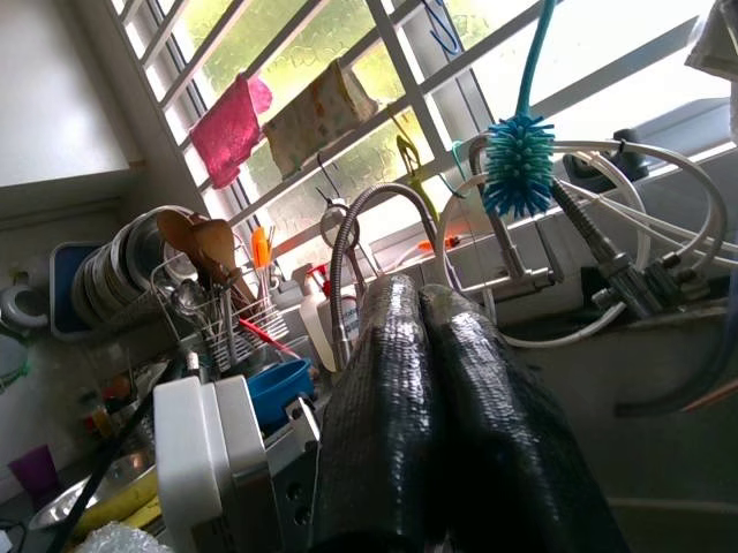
Query: Looking at this photo, what's the depth of the point at (197, 274)?
Result: approx. 33.4 inches
Query: From the camera's viewpoint, is the point at (533, 153) closer in than the point at (358, 105)?
Result: yes
Query: Tell me the distance from the camera to the point at (505, 292).
Result: approx. 22.6 inches
Query: If you measured from the camera, would the point at (223, 355) or the point at (332, 105) be closer?
Result: the point at (332, 105)
Query: Depth estimate for the point at (394, 235), please.
Result: approx. 31.7 inches
Query: Find the real distance, not the image one, between the point at (533, 153) and the point at (358, 105).
Result: approx. 15.9 inches
